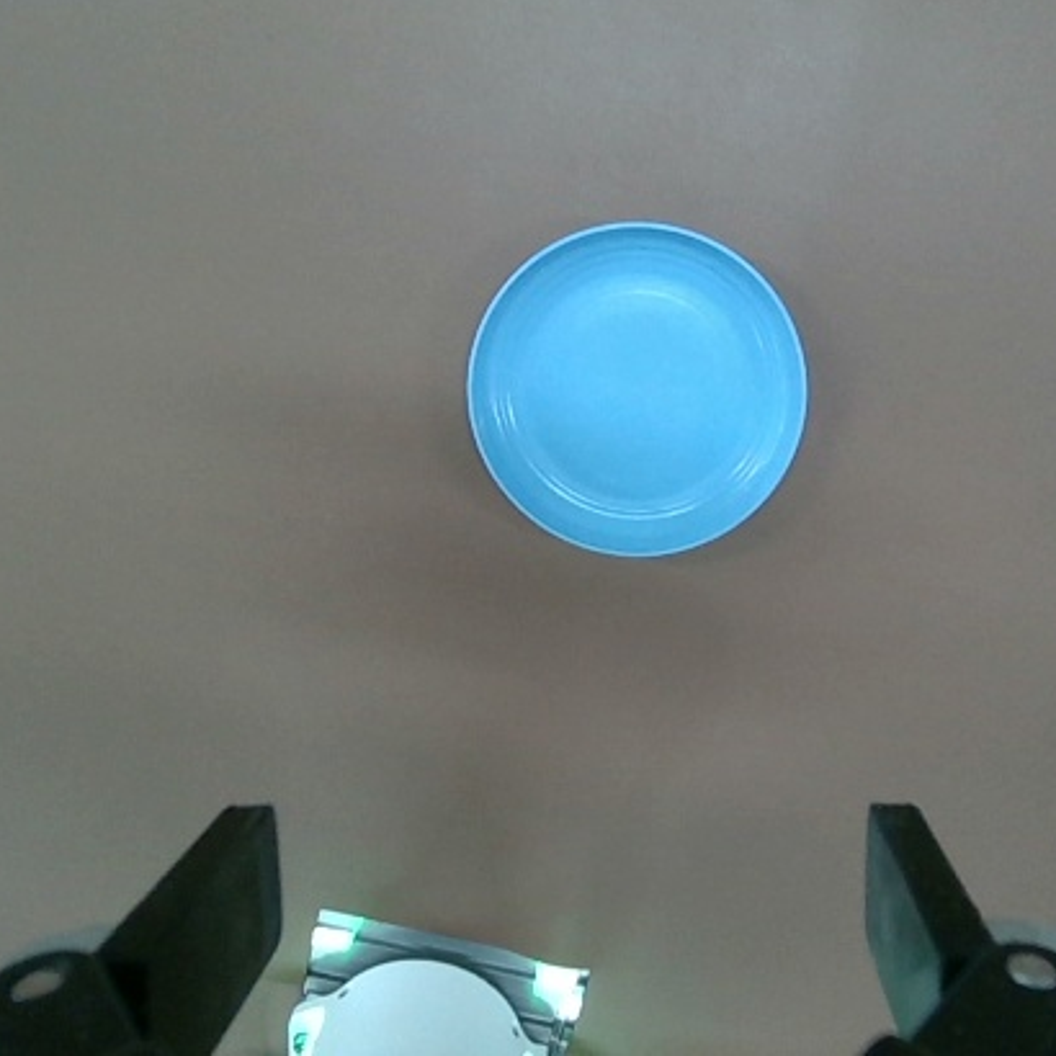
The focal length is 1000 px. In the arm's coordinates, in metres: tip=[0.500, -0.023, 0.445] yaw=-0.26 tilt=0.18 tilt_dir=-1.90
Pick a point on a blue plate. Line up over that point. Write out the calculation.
Blue plate: at (640, 379)
Where the gripper would land: (630, 355)
Offset right in the picture ~ 0.006 m
Offset up in the picture ~ -0.015 m
Picture right, in the arm's axes = (cos(yaw), sin(yaw)) = (cos(-0.26), sin(-0.26)) = (0.966, -0.257)
Picture up, in the arm's axes = (-sin(yaw), cos(yaw)) = (0.257, 0.966)
Move = offset right * picture right + offset up * picture up = 0.006 * (0.966, -0.257) + (-0.015) * (0.257, 0.966) = (0.002, -0.016) m
New position = tip + move = (0.500, -0.023) + (0.002, -0.016) = (0.502, -0.039) m
Length of the move = sqrt(0.002**2 + (-0.016)**2) = 0.016 m
Lined up to begin with (within 0.02 m)? 0.016 < 0.02, so yes
